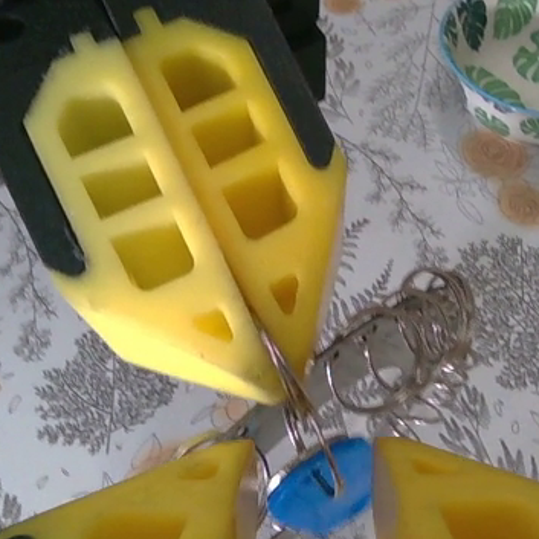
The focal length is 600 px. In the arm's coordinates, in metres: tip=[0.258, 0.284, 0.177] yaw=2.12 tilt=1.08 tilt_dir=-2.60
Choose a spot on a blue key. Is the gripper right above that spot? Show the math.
Blue key: at (312, 504)
Going straight down, the gripper lands at: (314, 487)
Offset right in the picture: about 0.000 m
Offset up in the picture: about -0.002 m
Picture right, in the arm's axes = (cos(yaw), sin(yaw)) = (cos(2.12), sin(2.12)) = (-0.522, 0.853)
Picture up, in the arm's axes = (-sin(yaw), cos(yaw)) = (-0.853, -0.522)
Move = offset right * picture right + offset up * picture up = 0.000 * (-0.522, 0.853) + (-0.002) * (-0.853, -0.522) = (0.002, 0.001) m
Goal = tip + move = (0.258, 0.284) + (0.002, 0.001) = (0.260, 0.285) m
Length of the move = sqrt(0.002^2 + 0.001^2) = 0.002 m
Lined up (within 0.02 m)? 0.002 < 0.02, so yes
